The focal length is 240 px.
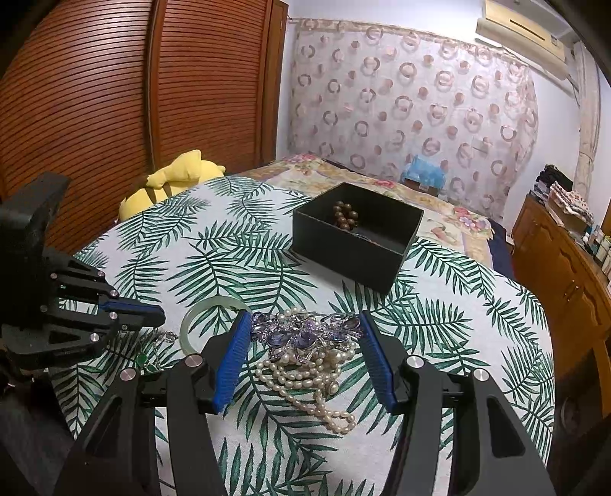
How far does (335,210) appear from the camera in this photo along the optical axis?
1.083 feet

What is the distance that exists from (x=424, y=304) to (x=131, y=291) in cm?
33.3

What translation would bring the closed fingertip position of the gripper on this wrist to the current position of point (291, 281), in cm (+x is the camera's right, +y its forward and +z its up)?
(-1.5, 12.2, 1.1)

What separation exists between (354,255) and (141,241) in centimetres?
29.9

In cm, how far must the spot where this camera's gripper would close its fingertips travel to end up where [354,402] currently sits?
8.6

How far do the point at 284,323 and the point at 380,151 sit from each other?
6.988 feet

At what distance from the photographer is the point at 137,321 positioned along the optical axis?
14.9 cm

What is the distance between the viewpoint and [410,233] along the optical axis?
0.996 feet

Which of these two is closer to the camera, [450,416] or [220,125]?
[450,416]

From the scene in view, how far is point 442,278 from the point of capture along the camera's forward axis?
0.864 feet

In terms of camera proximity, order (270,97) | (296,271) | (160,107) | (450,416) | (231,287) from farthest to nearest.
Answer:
(270,97) → (160,107) → (296,271) → (231,287) → (450,416)

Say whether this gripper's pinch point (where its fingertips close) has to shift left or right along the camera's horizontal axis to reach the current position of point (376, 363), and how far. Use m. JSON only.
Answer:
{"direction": "right", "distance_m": 0.027}

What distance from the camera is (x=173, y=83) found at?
2.166 feet

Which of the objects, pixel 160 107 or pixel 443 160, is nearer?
pixel 160 107

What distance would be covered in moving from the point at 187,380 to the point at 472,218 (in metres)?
1.489

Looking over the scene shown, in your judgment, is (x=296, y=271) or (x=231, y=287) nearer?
(x=231, y=287)

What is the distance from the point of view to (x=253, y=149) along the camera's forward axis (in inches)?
51.82

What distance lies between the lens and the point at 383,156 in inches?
74.27

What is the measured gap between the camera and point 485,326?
0.672ft

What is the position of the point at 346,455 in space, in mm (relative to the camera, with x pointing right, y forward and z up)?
(29, 119, -138)

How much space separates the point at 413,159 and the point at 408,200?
0.875 meters

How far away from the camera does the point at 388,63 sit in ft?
4.512

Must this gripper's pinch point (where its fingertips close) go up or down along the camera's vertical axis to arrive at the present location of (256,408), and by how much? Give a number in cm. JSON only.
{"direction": "down", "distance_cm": 7.5}

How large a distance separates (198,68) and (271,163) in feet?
2.545

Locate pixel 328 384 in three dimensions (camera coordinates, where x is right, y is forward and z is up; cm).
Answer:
(1.8, 16.0, -9.7)

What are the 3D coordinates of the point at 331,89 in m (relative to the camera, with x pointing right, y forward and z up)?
(0.250, 1.738, 1.541)

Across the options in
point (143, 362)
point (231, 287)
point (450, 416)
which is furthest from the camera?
point (231, 287)
